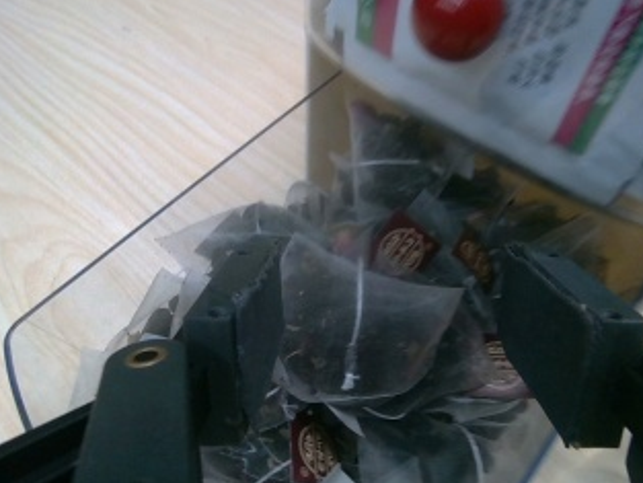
the spot at (216, 46) range from camera (millimetres) ... 337
distance camera to the spot at (407, 196) (millimetres) ... 150
the spot at (40, 325) depth value (millimetres) ... 189
range to the spot at (50, 444) (millimetres) ... 62
the spot at (62, 161) z-depth (millimetres) ... 252
